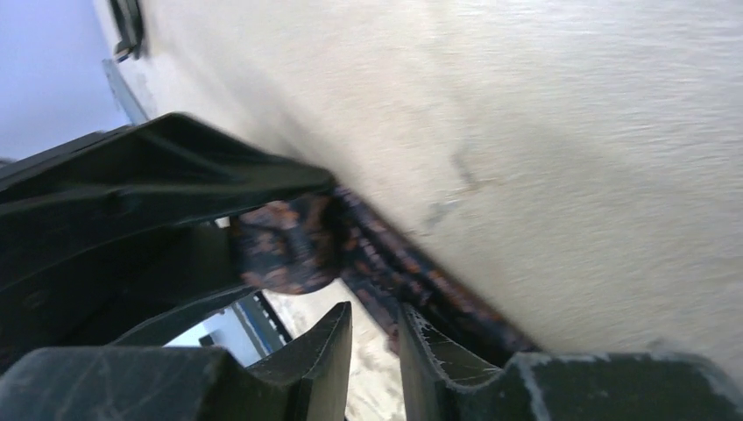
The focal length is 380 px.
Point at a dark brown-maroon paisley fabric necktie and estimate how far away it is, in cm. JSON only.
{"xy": [313, 239], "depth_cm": 15.5}
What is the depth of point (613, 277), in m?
0.09
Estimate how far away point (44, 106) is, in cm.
62.2
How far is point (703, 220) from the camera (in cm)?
6.9
